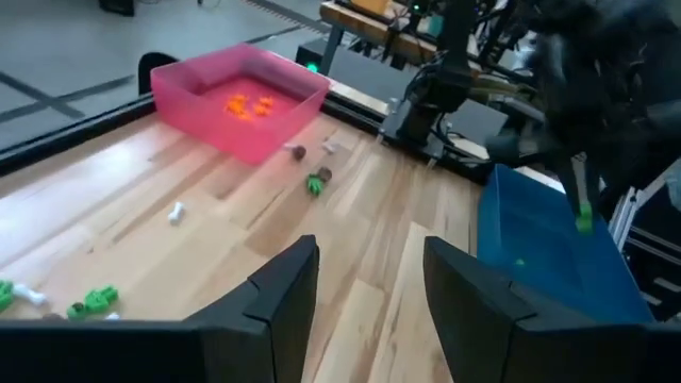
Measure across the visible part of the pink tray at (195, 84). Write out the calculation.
Actual size ~ 21.0 cm
Opposite edges: (169, 65), (301, 127)
Size in the image = sqrt((301 - 169)**2 + (127 - 65)**2) = 146 px
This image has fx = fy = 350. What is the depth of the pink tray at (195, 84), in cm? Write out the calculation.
Depth = focal length * actual size / size in the image = 350 * 21.0 / 146 = 50.3 cm
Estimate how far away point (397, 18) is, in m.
1.68
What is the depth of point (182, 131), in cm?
49.0
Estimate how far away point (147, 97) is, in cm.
49.6
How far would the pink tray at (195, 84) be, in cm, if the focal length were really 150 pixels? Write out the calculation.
Depth = focal length * actual size / size in the image = 150 * 21.0 / 146 = 21.6 cm
